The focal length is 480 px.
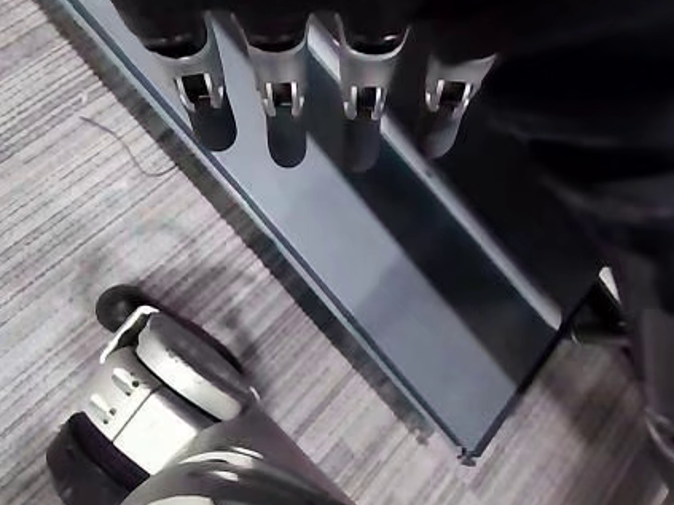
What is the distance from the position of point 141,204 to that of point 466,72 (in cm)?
53.8

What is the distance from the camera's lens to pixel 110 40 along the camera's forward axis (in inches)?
18.56

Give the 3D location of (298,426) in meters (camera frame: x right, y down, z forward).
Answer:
(-0.048, 0.222, 0.615)

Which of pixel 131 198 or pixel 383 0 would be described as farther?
pixel 131 198

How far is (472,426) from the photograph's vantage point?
0.533 m

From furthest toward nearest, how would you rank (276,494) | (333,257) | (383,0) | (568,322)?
(568,322), (333,257), (276,494), (383,0)

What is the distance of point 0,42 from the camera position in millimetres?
559

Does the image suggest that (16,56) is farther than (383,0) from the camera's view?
Yes

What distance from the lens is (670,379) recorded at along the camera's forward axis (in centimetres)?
10.6

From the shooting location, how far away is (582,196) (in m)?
0.081

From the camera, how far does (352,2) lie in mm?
77

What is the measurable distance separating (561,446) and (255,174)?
2.087 feet

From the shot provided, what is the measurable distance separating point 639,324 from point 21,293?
1.948 feet

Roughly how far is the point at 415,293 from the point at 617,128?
0.476 metres

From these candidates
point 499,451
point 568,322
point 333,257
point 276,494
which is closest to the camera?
point 276,494

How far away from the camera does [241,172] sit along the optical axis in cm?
49.4

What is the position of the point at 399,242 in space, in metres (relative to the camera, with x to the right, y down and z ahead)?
(0.070, -0.011, 0.543)

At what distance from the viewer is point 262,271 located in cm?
63.1

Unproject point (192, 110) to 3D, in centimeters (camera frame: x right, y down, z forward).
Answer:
(-4.2, -4.2, 14.6)

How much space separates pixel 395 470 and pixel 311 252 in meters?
0.348

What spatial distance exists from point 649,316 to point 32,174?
61.6cm

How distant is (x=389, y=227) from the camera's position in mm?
542

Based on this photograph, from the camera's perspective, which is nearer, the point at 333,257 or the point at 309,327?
the point at 333,257
